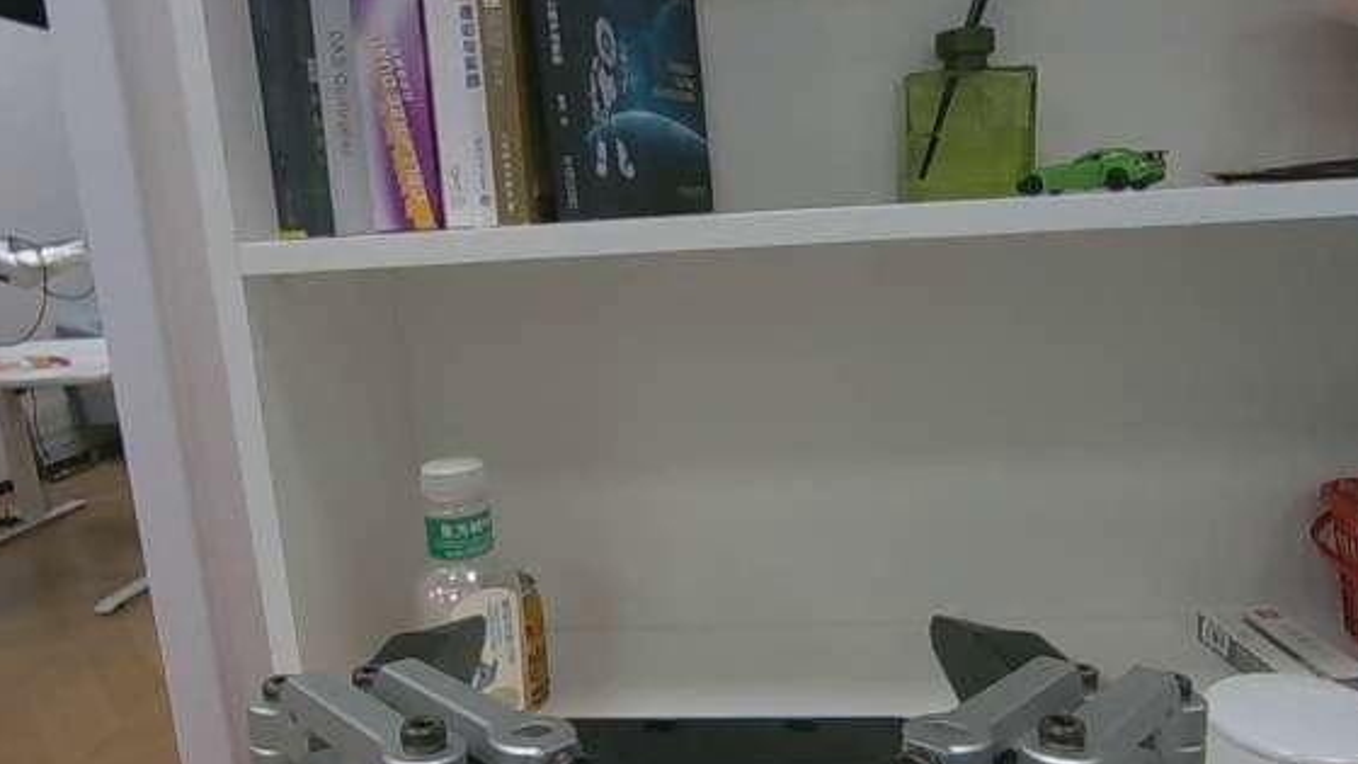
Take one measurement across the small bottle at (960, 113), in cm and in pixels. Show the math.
Physical span ≈ 8.4 cm
Edges: (905, 113), (1034, 113)
Span in the image = 1034 - 905 = 129 px
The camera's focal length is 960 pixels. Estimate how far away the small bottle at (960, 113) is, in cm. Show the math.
Distance = focal length × physical span / span in the image = 960 × 8.4 / 129 = 62.5 cm
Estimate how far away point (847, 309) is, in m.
0.710
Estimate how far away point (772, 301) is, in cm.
71.2
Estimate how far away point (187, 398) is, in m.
0.770
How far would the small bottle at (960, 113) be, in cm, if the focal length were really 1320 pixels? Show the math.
Distance = focal length × physical span / span in the image = 1320 × 8.4 / 129 = 86.0 cm
